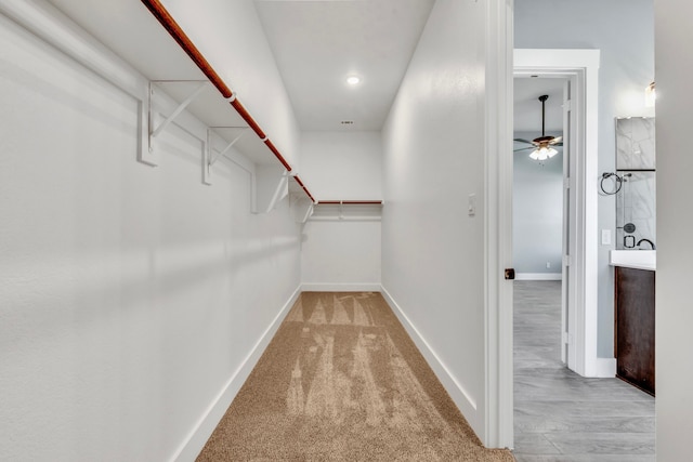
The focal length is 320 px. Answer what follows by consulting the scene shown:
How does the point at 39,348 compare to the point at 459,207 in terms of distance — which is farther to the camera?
the point at 459,207

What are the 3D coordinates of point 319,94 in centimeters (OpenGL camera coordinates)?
(-31, 160, -374)

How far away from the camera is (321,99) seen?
152 inches

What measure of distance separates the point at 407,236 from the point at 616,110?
73.0 inches

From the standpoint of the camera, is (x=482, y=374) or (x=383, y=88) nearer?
(x=482, y=374)

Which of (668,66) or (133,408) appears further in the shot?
(133,408)

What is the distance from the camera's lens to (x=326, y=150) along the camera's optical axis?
5.07 meters

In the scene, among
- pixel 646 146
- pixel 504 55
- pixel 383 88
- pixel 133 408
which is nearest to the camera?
pixel 133 408

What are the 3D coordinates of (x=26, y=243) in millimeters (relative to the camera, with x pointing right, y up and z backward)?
(-642, -26, -639)

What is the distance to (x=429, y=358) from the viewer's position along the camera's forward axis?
91.6 inches

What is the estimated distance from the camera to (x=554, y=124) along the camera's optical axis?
596 centimetres

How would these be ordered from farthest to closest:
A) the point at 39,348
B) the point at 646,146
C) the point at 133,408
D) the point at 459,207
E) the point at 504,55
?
the point at 646,146 > the point at 459,207 > the point at 504,55 > the point at 133,408 > the point at 39,348

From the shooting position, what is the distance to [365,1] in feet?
7.29

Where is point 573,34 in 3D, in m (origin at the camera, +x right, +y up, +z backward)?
(1.65, 1.43, -2.32)

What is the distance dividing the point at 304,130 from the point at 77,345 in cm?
468

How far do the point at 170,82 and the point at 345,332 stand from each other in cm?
253

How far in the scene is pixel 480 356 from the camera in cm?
150

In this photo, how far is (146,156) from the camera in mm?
1021

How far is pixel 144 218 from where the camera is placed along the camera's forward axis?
3.35 ft

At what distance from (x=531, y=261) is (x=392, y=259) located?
171 inches

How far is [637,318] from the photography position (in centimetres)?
211

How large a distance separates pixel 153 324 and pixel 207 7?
1403 millimetres

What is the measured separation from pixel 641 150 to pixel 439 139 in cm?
153
